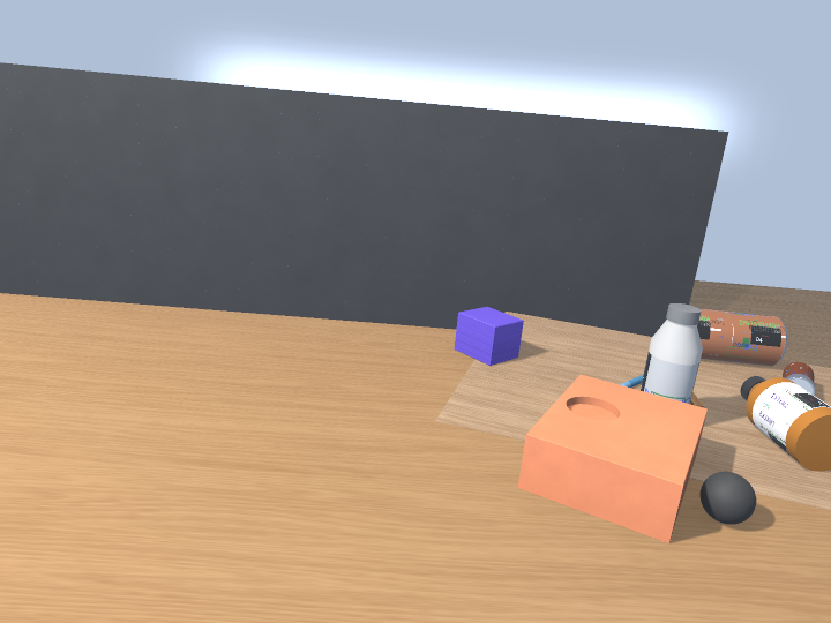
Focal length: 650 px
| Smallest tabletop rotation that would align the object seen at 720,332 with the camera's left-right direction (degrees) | 3 |
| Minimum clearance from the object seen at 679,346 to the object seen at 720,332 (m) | 0.18 |
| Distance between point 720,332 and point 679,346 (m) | 0.25 |
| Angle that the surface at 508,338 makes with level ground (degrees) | 90 |
